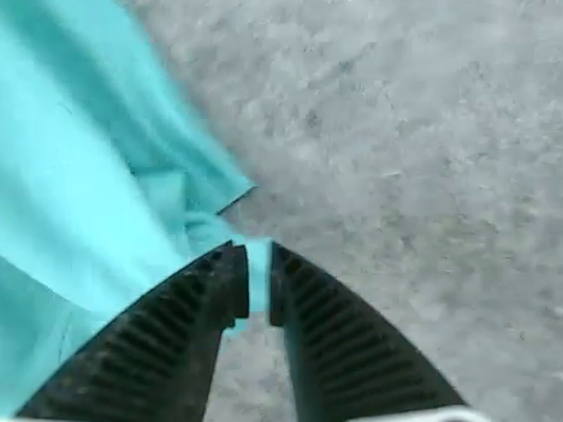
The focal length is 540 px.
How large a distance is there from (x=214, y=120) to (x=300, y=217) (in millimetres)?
43

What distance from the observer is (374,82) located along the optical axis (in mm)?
168

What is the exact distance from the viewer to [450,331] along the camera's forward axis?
20.2cm

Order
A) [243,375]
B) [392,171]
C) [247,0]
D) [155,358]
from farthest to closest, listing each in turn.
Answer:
[243,375] > [392,171] > [247,0] > [155,358]

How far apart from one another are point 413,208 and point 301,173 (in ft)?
0.131

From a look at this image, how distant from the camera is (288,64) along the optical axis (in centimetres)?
16.6

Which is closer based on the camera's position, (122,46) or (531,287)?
(122,46)

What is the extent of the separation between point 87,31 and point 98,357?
0.102 m

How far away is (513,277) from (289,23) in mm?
117

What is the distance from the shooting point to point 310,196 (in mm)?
182

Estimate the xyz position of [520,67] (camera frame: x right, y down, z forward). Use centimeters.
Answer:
(7.4, -4.4, 16.8)

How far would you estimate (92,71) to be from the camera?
16.0 centimetres

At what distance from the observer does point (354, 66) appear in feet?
0.546

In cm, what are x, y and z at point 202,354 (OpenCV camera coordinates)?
(-1.5, 2.7, 10.6)

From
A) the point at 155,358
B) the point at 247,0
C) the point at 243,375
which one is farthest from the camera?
the point at 243,375

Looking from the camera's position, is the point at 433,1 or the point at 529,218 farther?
the point at 529,218

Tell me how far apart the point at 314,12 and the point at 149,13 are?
0.049 metres

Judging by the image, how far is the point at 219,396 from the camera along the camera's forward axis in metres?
0.211

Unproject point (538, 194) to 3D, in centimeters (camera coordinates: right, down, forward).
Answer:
(8.6, -0.6, 18.4)

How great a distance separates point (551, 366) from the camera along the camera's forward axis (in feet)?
0.685

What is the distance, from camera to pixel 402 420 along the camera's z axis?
3.15 inches

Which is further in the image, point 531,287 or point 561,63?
point 531,287
